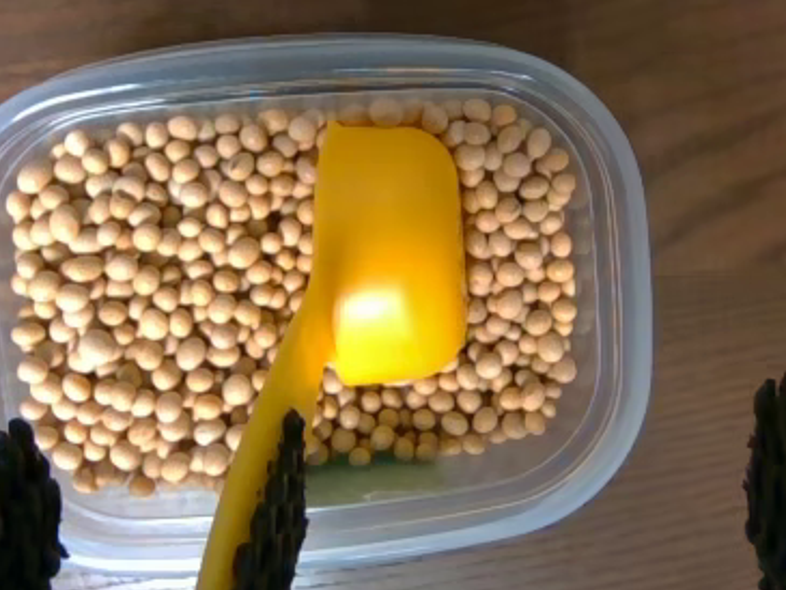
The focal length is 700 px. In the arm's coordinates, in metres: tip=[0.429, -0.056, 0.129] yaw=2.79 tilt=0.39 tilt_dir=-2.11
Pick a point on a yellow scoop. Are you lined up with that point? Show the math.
Yellow scoop: pixel (380, 315)
Going straight down, the gripper lands at: (361, 372)
Offset right in the image ≈ 0.003 m
Offset up in the image ≈ 0.014 m
Image right, in the arm's axes = (cos(yaw), sin(yaw)) = (cos(2.79), sin(2.79)) = (-0.939, 0.344)
Image up, in the arm's axes = (-sin(yaw), cos(yaw)) = (-0.344, -0.939)
Move = offset right * image right + offset up * image up = 0.003 * (-0.939, 0.344) + 0.014 * (-0.344, -0.939) = (-0.008, -0.012) m
New position = tip + move = (0.429, -0.056) + (-0.008, -0.012) = (0.421, -0.068) m
Length of the move = sqrt((-0.008)^2 + (-0.012)^2) = 0.014 m
Lined up (within 0.02 m)? 0.014 < 0.02, so yes
